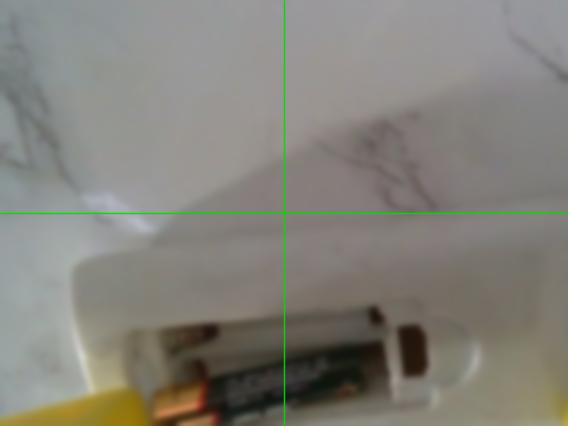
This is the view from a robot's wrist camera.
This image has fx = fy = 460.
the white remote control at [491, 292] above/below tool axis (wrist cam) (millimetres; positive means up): +27
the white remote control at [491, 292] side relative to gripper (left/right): right
